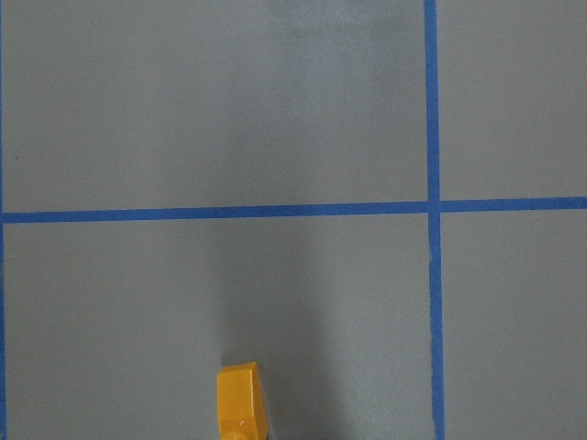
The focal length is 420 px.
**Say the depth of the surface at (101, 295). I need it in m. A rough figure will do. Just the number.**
0.39

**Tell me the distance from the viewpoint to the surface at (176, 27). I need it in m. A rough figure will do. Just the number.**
0.38

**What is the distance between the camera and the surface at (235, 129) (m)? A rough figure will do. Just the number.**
0.38

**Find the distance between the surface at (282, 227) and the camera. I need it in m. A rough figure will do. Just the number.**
0.37

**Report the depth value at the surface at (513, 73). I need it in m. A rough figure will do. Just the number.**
0.35

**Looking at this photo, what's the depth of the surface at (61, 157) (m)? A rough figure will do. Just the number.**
0.39

